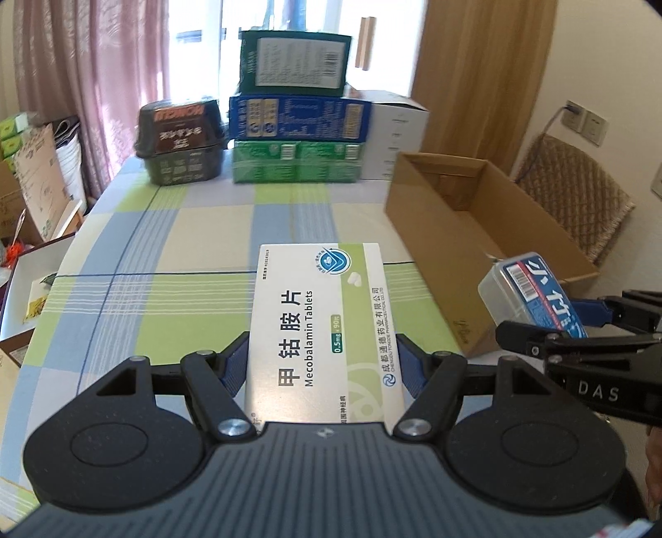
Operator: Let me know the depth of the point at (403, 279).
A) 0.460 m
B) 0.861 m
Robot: A) 0.460 m
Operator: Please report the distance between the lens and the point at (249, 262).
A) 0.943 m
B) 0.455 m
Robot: B) 0.455 m
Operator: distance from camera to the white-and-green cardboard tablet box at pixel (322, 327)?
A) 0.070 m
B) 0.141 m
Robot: B) 0.141 m
